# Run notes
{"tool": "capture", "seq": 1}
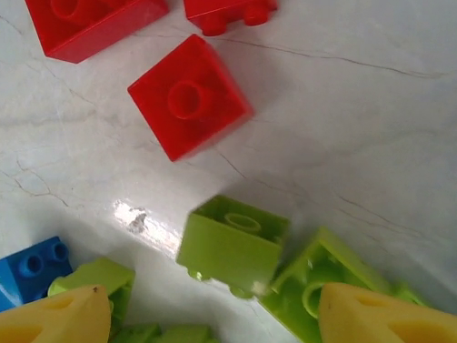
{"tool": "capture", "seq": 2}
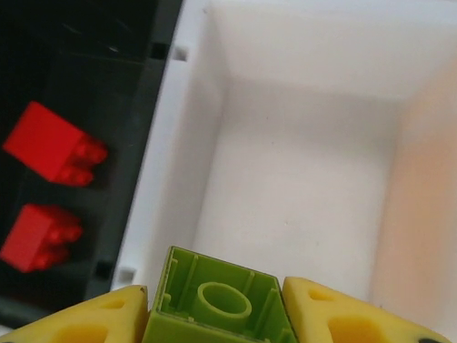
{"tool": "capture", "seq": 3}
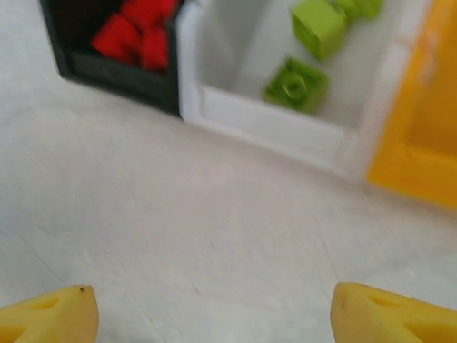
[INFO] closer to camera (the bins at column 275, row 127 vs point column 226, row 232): The bins at column 275, row 127
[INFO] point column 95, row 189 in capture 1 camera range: 6.4 inches
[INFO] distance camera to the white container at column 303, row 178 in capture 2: 8.0 inches
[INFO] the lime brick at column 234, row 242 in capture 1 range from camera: 4.5 inches
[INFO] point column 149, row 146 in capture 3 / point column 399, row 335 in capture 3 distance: 9.4 inches
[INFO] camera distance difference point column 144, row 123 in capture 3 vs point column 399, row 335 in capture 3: 8.7 inches
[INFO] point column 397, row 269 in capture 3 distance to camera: 8.4 inches
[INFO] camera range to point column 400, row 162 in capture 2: 7.4 inches
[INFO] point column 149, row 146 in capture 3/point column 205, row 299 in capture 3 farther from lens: Point column 149, row 146 in capture 3
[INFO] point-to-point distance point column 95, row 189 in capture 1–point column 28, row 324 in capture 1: 3.9 inches
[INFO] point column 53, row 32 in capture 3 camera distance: 10.1 inches
